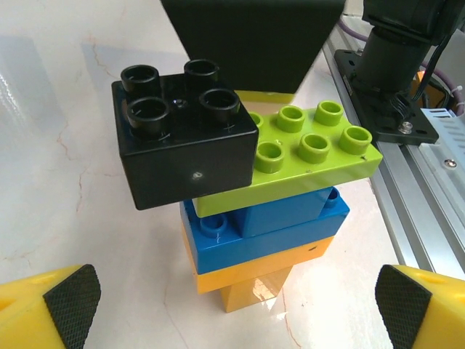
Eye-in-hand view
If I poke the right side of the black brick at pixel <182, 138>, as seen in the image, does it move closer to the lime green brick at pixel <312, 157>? no
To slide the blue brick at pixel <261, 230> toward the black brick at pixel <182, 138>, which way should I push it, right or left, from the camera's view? left
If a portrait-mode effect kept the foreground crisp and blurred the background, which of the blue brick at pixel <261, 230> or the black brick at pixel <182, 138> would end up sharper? the black brick
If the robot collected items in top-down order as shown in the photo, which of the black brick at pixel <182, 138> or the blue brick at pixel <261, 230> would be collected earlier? the black brick
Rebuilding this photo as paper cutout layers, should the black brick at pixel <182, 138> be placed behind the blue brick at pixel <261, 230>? no
